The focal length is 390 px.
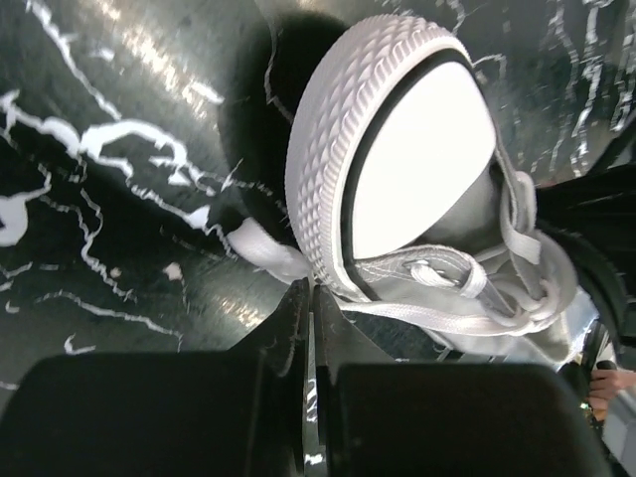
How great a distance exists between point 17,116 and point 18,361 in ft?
0.234

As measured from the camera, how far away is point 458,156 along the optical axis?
11.9cm

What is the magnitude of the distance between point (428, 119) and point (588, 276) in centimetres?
15.0

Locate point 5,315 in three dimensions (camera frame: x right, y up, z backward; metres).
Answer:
(-0.086, -0.020, -0.105)

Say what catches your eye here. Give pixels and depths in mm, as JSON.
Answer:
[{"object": "ribbed white toe cap", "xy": [417, 179], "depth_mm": 114}]

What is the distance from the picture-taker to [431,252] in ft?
0.460

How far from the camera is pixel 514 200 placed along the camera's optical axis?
0.158 meters

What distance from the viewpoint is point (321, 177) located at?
0.338 feet

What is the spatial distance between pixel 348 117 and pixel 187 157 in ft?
0.170

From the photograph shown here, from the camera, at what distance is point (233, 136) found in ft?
0.403

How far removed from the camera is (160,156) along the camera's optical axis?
11.2 cm

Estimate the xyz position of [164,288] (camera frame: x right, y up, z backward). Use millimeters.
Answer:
(-53, -16, -133)

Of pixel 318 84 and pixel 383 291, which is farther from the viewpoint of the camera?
pixel 383 291

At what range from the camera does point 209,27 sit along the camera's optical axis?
104 mm

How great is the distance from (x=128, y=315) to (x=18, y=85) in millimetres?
73

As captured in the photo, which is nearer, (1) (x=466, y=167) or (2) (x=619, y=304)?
(1) (x=466, y=167)

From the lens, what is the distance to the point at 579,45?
235 millimetres

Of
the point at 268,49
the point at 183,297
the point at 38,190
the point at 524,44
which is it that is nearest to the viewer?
the point at 38,190
